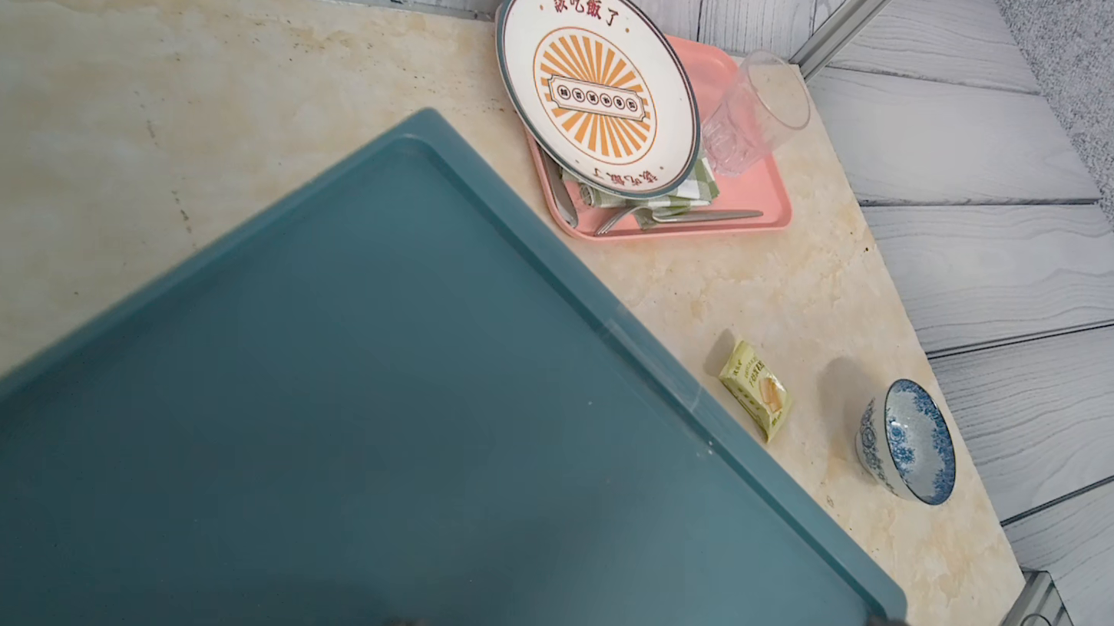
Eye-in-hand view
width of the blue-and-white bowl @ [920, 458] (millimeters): 121
